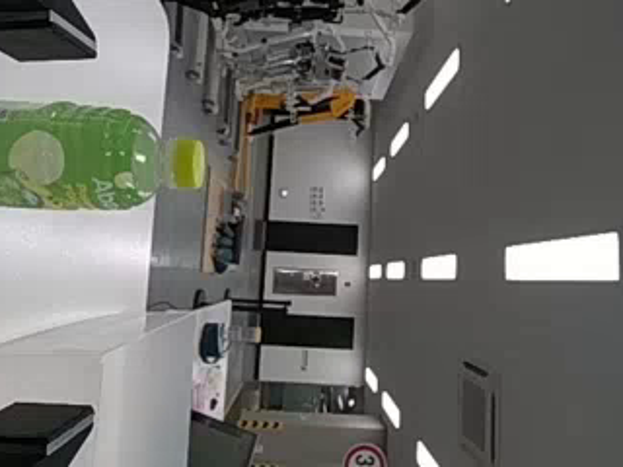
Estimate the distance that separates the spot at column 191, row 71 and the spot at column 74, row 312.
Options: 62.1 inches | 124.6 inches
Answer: 124.6 inches
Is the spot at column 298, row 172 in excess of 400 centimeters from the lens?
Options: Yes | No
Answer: Yes
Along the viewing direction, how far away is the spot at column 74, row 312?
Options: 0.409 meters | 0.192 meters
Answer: 0.409 meters
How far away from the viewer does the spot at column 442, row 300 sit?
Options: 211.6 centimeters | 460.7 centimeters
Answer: 460.7 centimeters
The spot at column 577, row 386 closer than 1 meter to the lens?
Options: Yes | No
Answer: No
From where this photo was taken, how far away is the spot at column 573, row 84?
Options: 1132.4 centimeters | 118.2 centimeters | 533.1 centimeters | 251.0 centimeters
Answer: 251.0 centimeters
